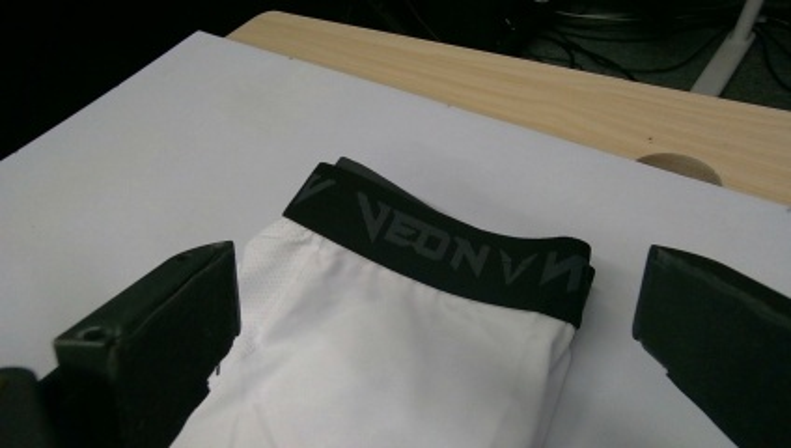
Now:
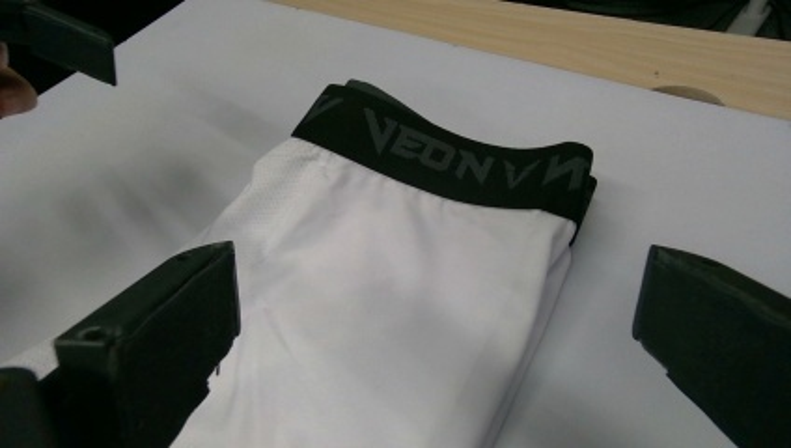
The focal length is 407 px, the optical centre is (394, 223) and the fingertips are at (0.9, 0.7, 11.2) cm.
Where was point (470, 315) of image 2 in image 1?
[469, 423]
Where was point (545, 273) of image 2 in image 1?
[545, 381]
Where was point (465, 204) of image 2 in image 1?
[461, 298]
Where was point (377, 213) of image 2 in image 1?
[372, 304]
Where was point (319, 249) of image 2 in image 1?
[312, 339]
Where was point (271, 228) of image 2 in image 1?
[262, 314]
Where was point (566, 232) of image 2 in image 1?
[565, 335]
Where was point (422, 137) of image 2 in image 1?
[416, 223]
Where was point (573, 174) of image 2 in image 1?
[571, 275]
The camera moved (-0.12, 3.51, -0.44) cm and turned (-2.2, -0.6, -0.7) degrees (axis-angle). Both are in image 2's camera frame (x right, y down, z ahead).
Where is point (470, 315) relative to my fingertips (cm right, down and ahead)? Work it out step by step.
Same point in image 1: (469, 423)
Lens distortion: small
Corrected for the turn = (469, 423) rotated by (2.2, 0.6, 0.7) degrees = (470, 405)
Shift in y = 405 − 315 = 90 px
Pixels from centre = 405 − 223 = 182 px
Depth = (focal length × move down − pixels from centre × move ahead) ÷ shift = (407 × 3.51 − 182 × (-0.44)) ÷ 90 = (1428.57 − (-80.08)) ÷ 90 = 1508.65 ÷ 90 = 16.8 cm
Right of the camera = (x − centre x) × depth ÷ focal length = (470 − 394) × 16.8 ÷ 407 = 3.1 cm
Down from the camera = (y − centre y) × depth ÷ focal length = (315 − 223) × 16.8 ÷ 407 = 3.8 cm
From the fingertips = (right, down, depth) − fingertips = (3.1, 3.8, 16.8) − (0.9, 0.7, 11.2) = (2.2, 3.1, 5.6) cm
Would the fingertips close on that exact spot? no
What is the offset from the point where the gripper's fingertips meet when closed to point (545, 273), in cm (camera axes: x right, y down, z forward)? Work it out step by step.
Same point in image 1: (545, 381)
Lens distortion: small
Corrected for the turn = (545, 381) rotated by (2.2, 0.6, 0.7) degrees = (546, 366)
Shift in y = 366 − 273 = 93 px
Pixels from centre = 366 − 223 = 143 px
Depth = (focal length × move down − pixels from centre × move ahead) ÷ shift = (407 × 3.51 − 143 × (-0.44)) ÷ 93 = (1428.57 − (-62.92)) ÷ 93 = 1491.49 ÷ 93 = 16.0 cm
Right of the camera = (x − centre x) × depth ÷ focal length = (545 − 394) × 16.0 ÷ 407 = 5.9 cm
Down from the camera = (y − centre y) × depth ÷ focal length = (273 − 223) × 16.0 ÷ 407 = 2.0 cm
From the fingertips = (right, down, depth) − fingertips = (5.9, 2.0, 16.0) − (0.9, 0.7, 11.2) = (5.0, 1.3, 4.8) cm
Would the fingertips close on that exact spot? no
